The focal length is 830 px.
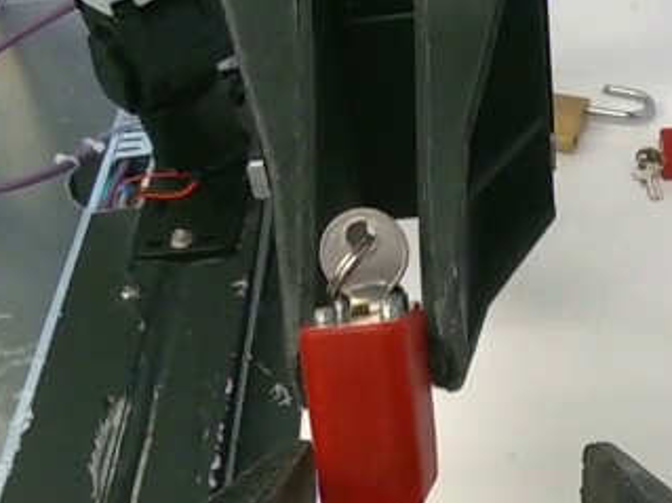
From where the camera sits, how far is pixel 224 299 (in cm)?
52.4

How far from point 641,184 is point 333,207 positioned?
15.91 inches

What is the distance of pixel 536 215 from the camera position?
194 mm

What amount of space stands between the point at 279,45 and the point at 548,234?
0.37m

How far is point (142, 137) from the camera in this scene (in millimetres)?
659

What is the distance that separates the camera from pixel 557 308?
1.537 ft

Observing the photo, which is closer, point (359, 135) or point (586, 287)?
point (359, 135)

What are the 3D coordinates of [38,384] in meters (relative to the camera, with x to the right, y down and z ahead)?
(-0.173, 0.079, 0.506)

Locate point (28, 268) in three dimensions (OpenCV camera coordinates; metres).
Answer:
(-0.201, 0.013, 0.579)

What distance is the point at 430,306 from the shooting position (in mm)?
140

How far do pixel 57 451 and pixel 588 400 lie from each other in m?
0.29

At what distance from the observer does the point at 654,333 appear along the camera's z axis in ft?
1.45

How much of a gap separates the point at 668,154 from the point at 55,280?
15.87 inches

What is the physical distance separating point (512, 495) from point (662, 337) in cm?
12.8

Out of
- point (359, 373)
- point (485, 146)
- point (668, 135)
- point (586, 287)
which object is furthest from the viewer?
point (668, 135)

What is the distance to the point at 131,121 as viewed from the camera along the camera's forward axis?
0.68 metres

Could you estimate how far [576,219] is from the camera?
513 millimetres

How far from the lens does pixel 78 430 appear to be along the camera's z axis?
18.73 inches

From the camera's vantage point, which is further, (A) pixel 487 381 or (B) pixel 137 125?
(B) pixel 137 125

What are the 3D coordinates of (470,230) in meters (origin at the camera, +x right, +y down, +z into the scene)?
(0.025, -0.004, 0.150)

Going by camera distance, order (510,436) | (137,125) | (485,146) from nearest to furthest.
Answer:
(485,146) < (510,436) < (137,125)

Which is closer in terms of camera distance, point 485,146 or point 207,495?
point 485,146

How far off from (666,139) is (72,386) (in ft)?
1.30
